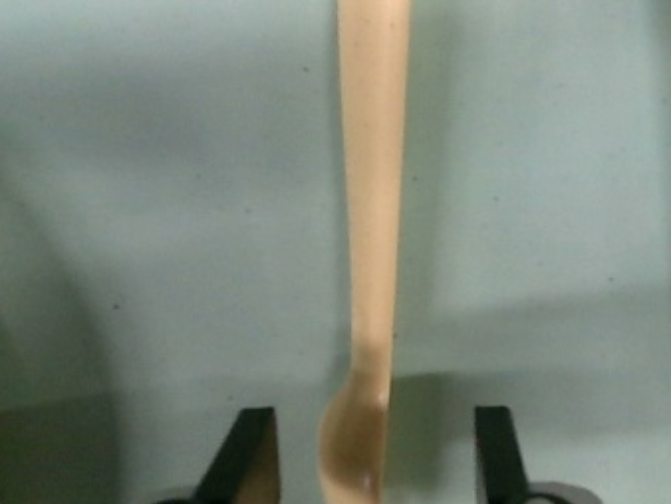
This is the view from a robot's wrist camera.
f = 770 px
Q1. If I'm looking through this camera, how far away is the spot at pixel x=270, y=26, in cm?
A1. 15.7

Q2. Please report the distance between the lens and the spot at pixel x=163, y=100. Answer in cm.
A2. 16.5

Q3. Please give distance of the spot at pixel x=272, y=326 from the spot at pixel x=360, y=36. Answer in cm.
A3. 6.9

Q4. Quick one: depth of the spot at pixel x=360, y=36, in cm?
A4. 14.3

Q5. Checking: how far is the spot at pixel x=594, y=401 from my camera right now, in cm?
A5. 17.3

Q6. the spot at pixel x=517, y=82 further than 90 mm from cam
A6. Yes

